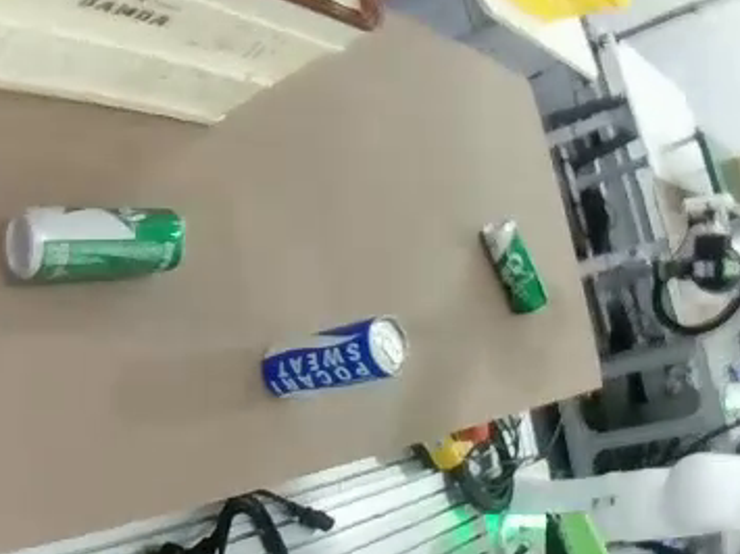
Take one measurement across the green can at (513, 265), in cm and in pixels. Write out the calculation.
Actual size ≈ 13.9 cm
Opposite edges: (496, 223), (533, 312)
Size in the image = √((533 − 496)² + (312 − 223)²) = 96 px
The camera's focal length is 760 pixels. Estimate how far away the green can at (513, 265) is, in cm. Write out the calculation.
Depth = focal length × actual size ÷ size in the image = 760 × 13.9 ÷ 96 = 110.0 cm
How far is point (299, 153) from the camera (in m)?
0.80
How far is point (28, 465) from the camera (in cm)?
50.5
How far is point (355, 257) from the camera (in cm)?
82.8
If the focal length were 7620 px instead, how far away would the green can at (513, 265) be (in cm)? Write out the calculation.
Depth = focal length × actual size ÷ size in the image = 7620 × 13.9 ÷ 96 = 1103.3 cm
